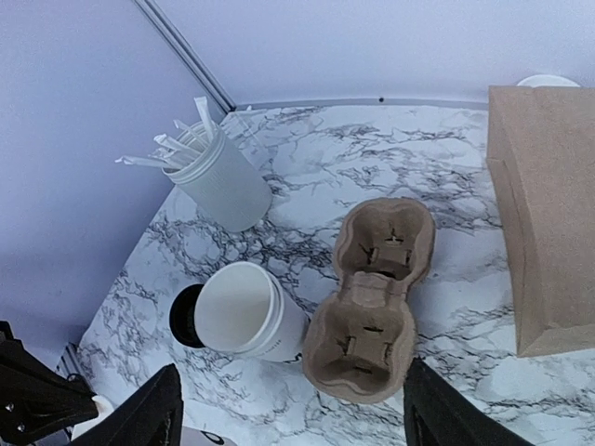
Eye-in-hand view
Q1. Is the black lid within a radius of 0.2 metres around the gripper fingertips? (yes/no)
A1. no

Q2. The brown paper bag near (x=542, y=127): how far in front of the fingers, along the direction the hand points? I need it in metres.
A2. 0.178 metres

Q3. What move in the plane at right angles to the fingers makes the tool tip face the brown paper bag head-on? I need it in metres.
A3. right by 0.236 metres, up by 0.066 metres

